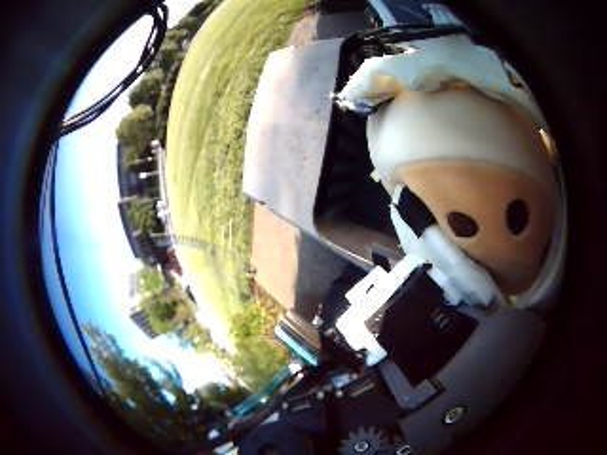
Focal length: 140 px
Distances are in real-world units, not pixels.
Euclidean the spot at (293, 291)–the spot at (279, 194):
1368 mm
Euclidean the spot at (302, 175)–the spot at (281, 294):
1710 mm
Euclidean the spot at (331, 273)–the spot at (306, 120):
1082 mm
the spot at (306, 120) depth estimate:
327 mm
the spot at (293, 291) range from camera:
1531 mm
